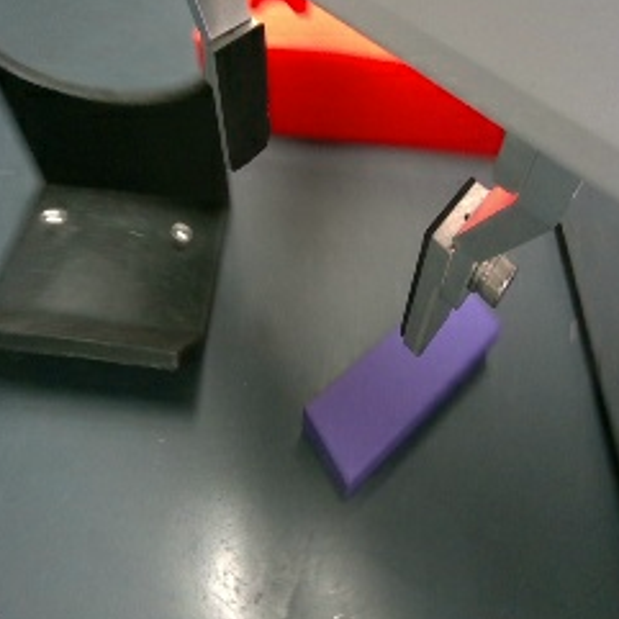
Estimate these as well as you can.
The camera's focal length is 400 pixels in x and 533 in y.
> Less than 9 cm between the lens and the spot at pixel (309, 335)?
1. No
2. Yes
1. No
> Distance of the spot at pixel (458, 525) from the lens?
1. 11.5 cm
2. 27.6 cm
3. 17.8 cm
3. 17.8 cm
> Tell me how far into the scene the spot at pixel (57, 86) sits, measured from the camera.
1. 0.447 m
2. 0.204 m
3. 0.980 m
2. 0.204 m
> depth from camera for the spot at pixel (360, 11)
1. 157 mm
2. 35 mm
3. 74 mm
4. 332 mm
3. 74 mm
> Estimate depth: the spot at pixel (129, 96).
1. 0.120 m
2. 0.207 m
2. 0.207 m
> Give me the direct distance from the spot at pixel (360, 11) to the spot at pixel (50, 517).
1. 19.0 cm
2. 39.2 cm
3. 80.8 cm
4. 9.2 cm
1. 19.0 cm
